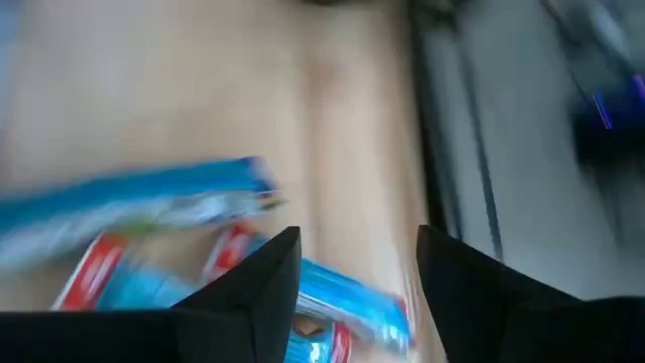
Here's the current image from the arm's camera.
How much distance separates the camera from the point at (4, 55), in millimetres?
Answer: approximately 138 millimetres
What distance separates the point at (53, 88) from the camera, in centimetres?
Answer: approximately 14.5 centimetres
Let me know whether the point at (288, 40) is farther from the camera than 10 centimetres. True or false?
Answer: true
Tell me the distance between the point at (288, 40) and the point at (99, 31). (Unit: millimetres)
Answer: approximately 102 millimetres
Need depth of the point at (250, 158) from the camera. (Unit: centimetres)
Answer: approximately 16.8 centimetres
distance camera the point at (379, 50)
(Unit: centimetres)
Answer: approximately 24.6 centimetres
